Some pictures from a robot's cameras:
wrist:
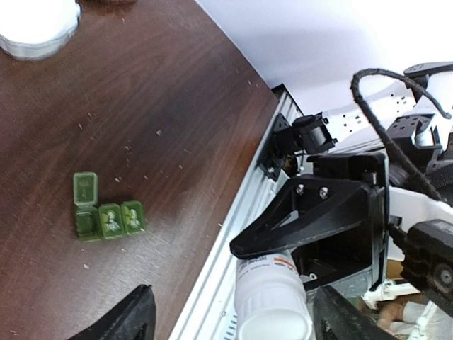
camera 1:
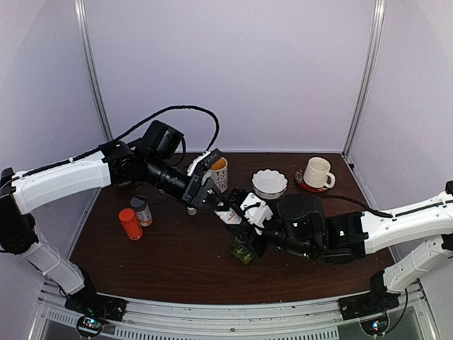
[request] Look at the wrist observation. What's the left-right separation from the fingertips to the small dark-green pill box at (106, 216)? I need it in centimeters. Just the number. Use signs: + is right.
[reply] -15.5
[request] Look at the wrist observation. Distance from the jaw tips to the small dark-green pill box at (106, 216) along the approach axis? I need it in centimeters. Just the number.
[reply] 15.0
